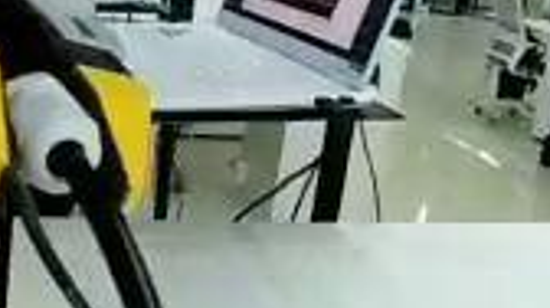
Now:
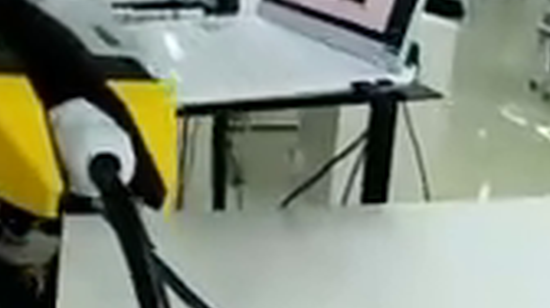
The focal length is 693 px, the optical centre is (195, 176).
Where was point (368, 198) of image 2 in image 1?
[318, 215]
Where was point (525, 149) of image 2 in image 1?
[467, 172]
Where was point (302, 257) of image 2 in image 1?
[251, 270]
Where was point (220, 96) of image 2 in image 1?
[175, 104]
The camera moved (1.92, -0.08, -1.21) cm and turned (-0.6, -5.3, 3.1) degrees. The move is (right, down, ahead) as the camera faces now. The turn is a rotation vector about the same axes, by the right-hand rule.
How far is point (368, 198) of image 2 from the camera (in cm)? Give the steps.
Same point in image 1: (318, 215)
Lens distortion: small
With the camera's turn undone = (318, 215) rotated by (0.6, 5.3, -3.1) degrees = (387, 200)
Disparity in x = 387 - 368 = 19 px
Pixels from centre = 387 - 195 = 192 px
Depth = (focal length * move right - pixels from centre * move ahead) / disparity = (693 * 1.92 - 192 * (-1.21)) / 19 = (1330.56 - (-232.32)) / 19 = 1562.88 / 19 = 82.3 cm
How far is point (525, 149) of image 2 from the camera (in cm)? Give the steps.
Same point in image 1: (467, 172)
Lens distortion: too large to triangulate
Depth by eye ~ 307.8 cm
